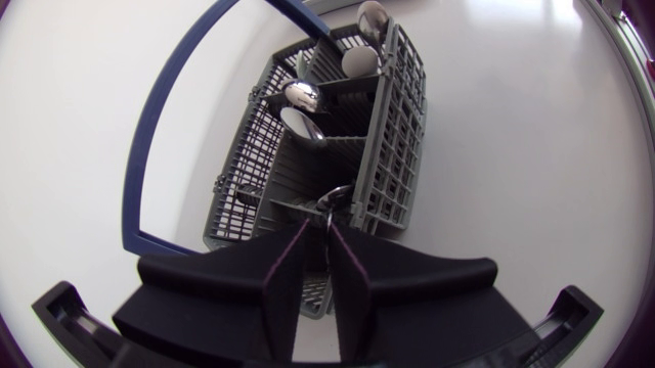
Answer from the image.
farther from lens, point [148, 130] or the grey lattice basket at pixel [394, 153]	the grey lattice basket at pixel [394, 153]
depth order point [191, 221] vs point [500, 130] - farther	point [191, 221]
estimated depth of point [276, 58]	0.24 m
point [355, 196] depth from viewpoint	0.12 m
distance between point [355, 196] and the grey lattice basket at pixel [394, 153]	0.05 m
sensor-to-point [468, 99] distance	0.21 m
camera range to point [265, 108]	0.24 m
